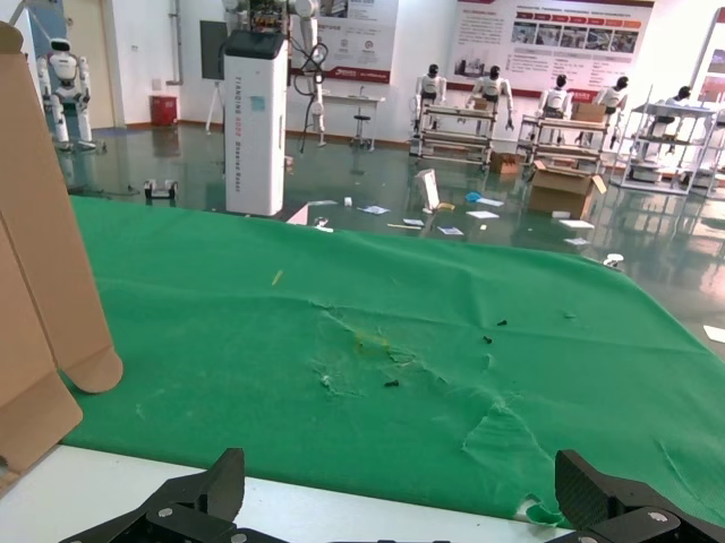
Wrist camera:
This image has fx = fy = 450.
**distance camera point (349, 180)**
4.55 metres

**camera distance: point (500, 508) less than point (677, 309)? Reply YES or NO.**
YES

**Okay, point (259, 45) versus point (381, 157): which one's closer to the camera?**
point (259, 45)

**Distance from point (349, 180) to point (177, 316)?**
4.18 metres

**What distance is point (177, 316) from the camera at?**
0.50 metres

